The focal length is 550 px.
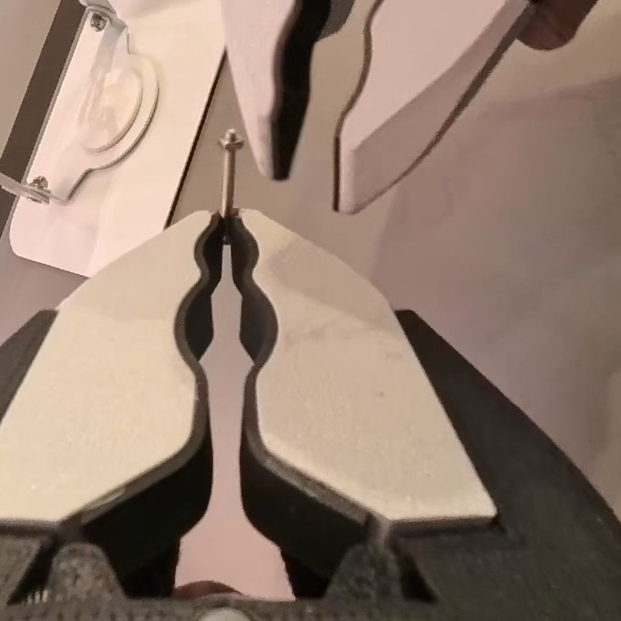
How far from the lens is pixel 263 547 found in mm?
243

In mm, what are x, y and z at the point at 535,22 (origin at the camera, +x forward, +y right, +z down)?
(118, 45, -61)

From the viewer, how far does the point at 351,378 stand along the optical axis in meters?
0.084

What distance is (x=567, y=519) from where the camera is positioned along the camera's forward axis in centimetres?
7.1

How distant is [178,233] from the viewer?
11.1 cm

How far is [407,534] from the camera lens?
0.067 metres

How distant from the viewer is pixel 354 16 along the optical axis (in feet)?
0.927

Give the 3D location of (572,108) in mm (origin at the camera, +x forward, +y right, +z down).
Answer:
(222, 97, -79)

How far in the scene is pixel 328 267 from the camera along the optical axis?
0.106 metres

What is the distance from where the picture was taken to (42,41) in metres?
0.445

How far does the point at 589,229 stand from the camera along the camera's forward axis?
0.211m

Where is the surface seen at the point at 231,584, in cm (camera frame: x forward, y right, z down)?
(24.7, -3.8, 11.6)
